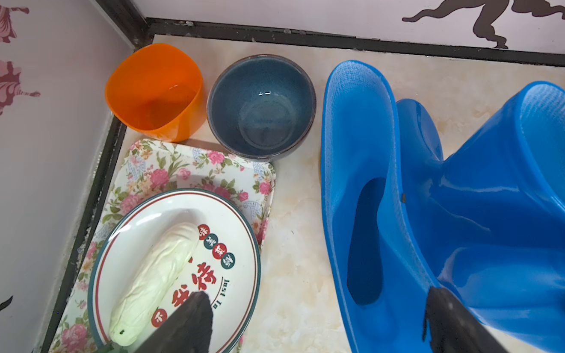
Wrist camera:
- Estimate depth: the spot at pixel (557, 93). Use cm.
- It's roughly 12.5 cm from the lens.
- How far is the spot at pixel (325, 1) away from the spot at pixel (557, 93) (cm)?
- Just about 37.1 cm.
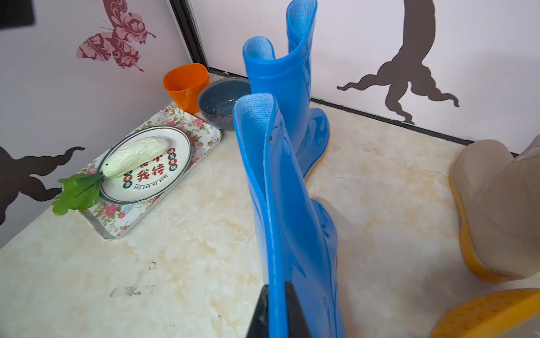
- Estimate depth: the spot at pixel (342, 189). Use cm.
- It's roughly 40.9 cm from the lens.
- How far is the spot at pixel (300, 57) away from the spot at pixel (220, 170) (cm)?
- Just about 32.4 cm.
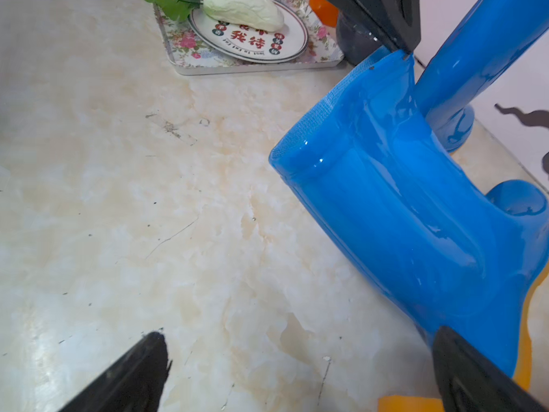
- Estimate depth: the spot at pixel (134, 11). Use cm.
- It's roughly 44.3 cm from the lens.
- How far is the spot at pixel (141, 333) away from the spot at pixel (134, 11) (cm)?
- Just about 45.0 cm.
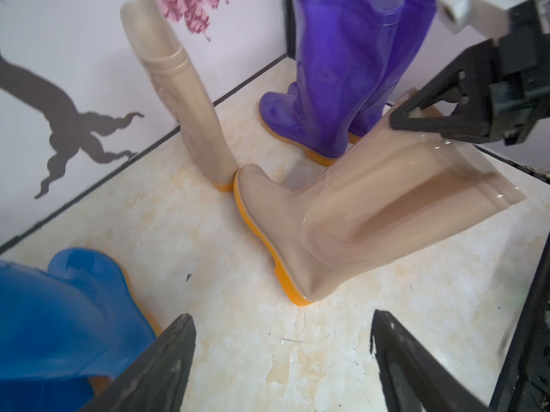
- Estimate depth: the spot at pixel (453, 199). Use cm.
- It's roughly 19.4 cm from the lens.
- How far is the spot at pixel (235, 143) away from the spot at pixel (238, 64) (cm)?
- Just about 27.1 cm.
